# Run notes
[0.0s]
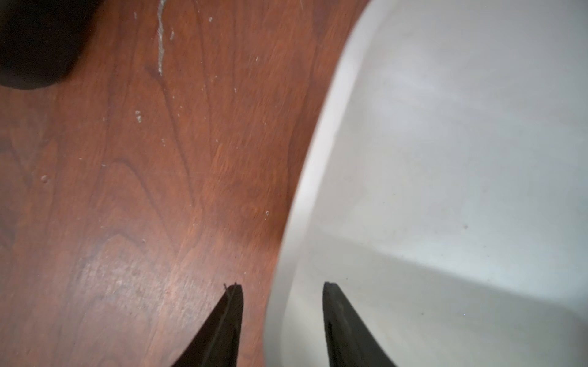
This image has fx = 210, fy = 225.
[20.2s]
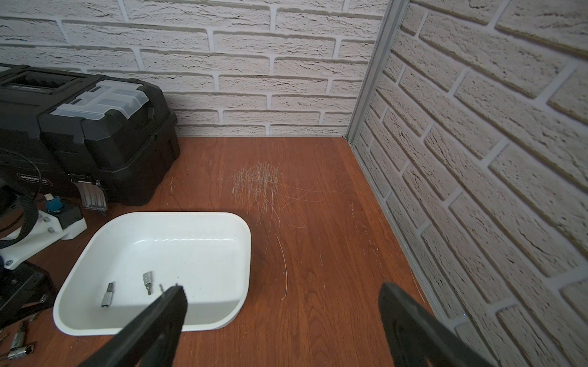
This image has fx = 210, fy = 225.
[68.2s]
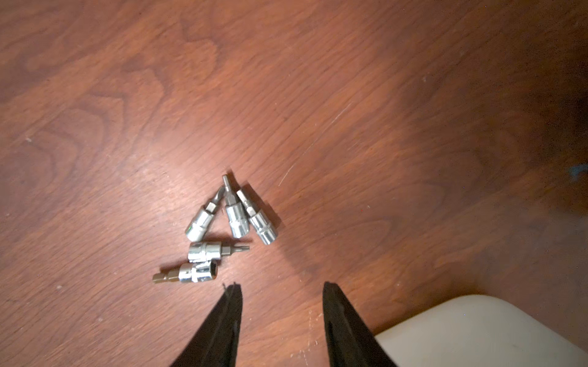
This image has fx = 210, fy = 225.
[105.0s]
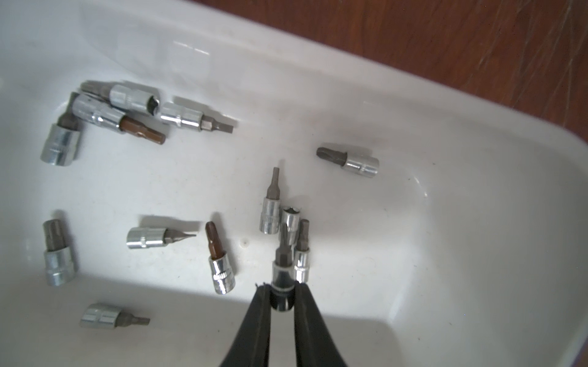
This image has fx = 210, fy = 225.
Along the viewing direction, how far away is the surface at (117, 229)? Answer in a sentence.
The camera is 11.6 cm from the surface at (117, 229).
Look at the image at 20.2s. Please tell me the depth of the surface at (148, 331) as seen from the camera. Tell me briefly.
6.9 cm, roughly.
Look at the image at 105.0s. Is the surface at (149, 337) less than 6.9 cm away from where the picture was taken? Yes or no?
no
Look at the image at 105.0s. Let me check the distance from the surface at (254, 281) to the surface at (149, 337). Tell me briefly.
About 7.1 cm apart.
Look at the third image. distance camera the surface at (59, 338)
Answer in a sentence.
I'd say 13.9 cm.
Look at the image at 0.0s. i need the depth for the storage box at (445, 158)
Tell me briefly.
Looks like 13.1 cm.
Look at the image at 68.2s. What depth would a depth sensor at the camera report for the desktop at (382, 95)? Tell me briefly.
Close to 11.3 cm.
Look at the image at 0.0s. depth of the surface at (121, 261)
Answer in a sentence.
I'd say 11.8 cm.
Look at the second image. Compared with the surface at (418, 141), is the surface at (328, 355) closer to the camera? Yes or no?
yes
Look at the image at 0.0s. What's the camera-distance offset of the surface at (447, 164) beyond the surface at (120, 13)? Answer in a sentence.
The gap is 2.4 cm.
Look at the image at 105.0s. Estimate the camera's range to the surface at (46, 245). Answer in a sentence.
The depth is 11.1 cm.
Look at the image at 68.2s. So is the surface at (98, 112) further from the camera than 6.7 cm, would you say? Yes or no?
yes
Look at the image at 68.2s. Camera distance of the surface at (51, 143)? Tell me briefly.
10.8 cm or so.
